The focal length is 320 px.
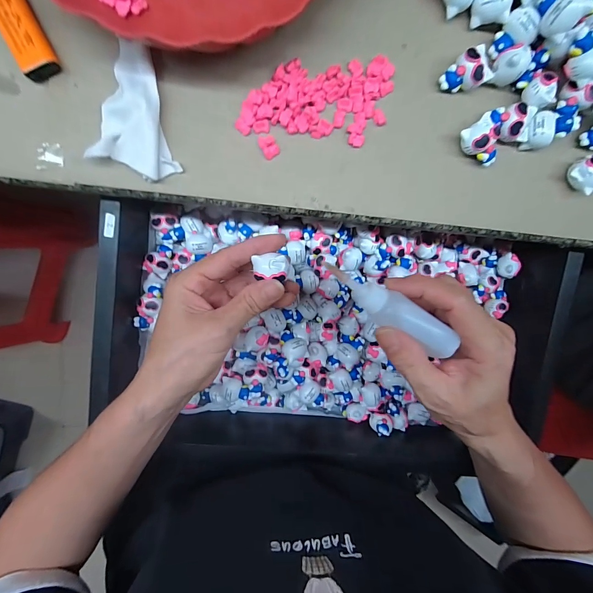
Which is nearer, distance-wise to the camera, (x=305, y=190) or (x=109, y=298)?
(x=305, y=190)

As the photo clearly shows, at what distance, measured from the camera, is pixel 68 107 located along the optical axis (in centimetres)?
23.0

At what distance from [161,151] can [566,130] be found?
0.990 ft

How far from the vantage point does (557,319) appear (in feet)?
1.05

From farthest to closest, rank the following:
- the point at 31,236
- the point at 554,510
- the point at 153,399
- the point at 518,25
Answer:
the point at 31,236 > the point at 554,510 > the point at 518,25 > the point at 153,399

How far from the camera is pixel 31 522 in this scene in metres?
0.23

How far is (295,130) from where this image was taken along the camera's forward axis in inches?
9.50

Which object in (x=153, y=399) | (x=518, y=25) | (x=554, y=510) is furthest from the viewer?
(x=554, y=510)

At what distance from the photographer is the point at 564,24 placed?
8.40 inches

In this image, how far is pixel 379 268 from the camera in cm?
32.5

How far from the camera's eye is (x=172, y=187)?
0.798 ft

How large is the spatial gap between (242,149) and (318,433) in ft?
1.03

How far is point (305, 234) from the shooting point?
0.33 metres

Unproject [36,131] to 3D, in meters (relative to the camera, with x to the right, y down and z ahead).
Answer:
(-0.187, -0.119, 0.228)

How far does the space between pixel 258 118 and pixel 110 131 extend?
107 millimetres

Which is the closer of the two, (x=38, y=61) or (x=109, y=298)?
(x=38, y=61)

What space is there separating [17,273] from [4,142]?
3.295 feet

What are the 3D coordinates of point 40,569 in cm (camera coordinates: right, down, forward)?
(-18.6, 19.8, 23.0)

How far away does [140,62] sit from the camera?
22.3 cm

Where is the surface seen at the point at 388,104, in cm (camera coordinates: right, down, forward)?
(7.1, -14.8, 24.4)

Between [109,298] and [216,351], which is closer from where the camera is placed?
[216,351]

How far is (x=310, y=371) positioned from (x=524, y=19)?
1.111ft

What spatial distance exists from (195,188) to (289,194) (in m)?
0.07
